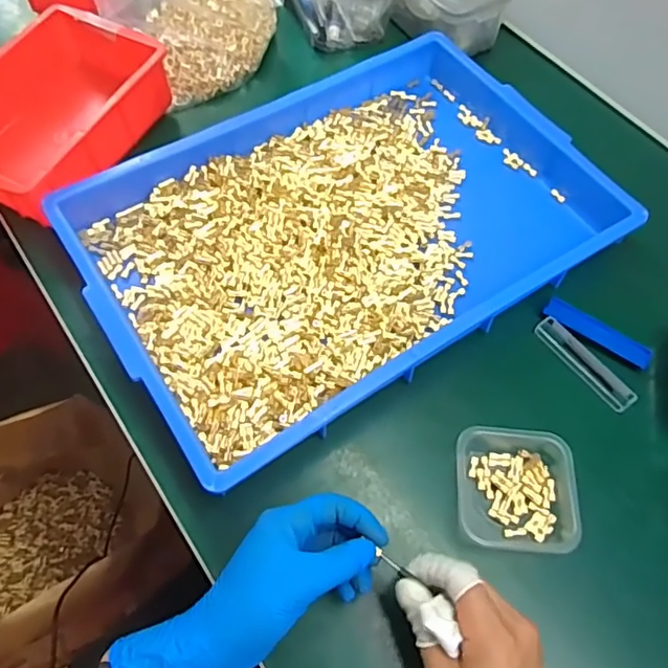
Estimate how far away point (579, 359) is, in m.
0.467
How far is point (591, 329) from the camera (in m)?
0.472
